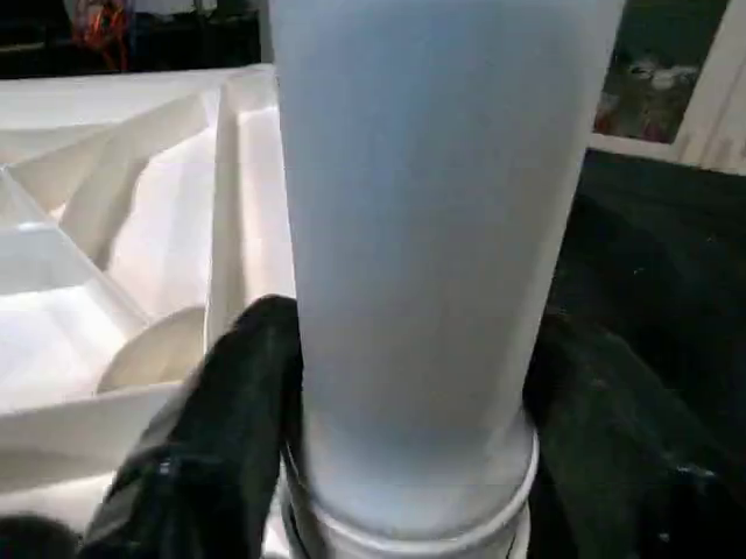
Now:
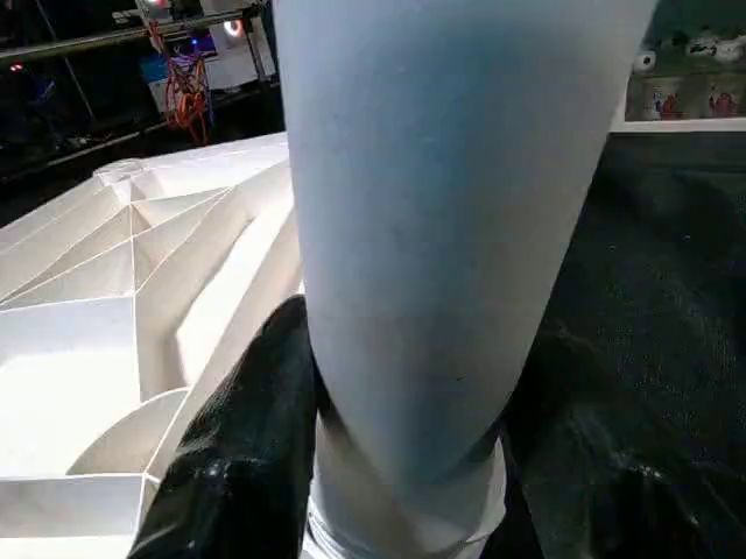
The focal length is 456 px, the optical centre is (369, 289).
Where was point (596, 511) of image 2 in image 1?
on the gripper
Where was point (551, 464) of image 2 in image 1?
on the gripper
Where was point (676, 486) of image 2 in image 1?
on the gripper
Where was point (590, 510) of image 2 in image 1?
on the gripper
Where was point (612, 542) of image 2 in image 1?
on the gripper
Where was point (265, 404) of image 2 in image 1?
on the gripper
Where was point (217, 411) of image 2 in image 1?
on the gripper
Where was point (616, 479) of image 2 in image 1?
on the gripper
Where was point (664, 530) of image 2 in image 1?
on the gripper
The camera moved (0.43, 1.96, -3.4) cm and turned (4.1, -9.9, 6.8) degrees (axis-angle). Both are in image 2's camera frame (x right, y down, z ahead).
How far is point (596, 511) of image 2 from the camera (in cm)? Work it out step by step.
Match in image 1: it moves with the camera, so can't triangulate
Depth: about 6.4 cm
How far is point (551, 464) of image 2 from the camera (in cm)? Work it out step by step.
Match in image 1: it moves with the camera, so can't triangulate
Depth: about 7.5 cm
